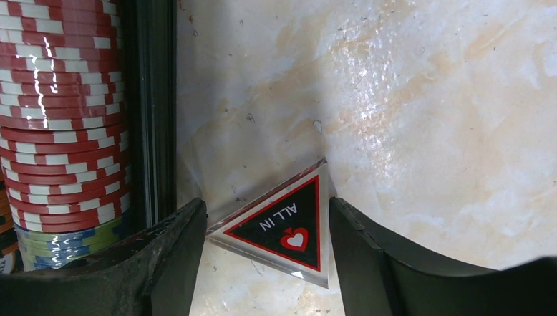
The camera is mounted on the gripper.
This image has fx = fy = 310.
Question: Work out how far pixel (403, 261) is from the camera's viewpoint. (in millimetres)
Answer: about 73 mm

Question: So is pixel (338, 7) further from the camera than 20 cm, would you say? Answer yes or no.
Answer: no

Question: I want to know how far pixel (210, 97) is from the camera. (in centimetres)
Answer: about 13.4 cm

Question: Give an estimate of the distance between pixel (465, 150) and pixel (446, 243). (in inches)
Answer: about 2.0 in

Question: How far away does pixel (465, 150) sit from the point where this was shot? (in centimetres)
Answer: about 14.4 cm

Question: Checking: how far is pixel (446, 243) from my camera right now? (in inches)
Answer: about 6.4 in

